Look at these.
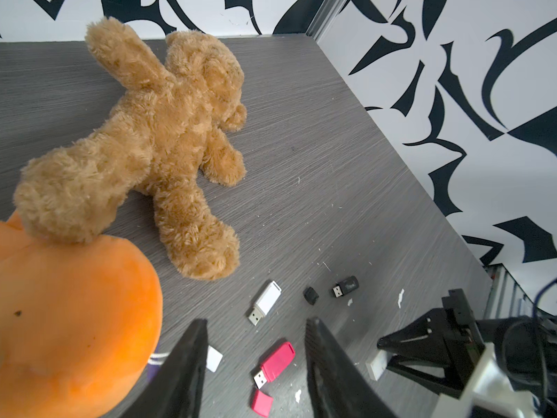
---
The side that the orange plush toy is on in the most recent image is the left.
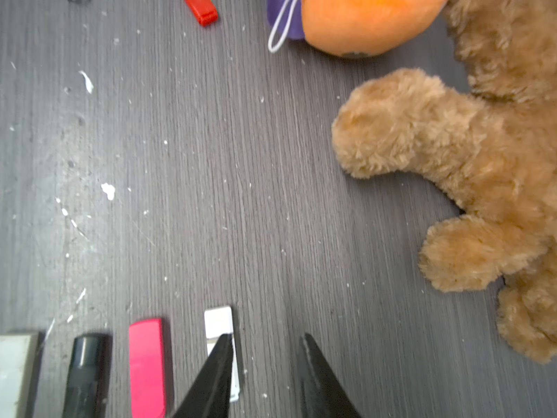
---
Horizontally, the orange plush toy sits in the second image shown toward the right.
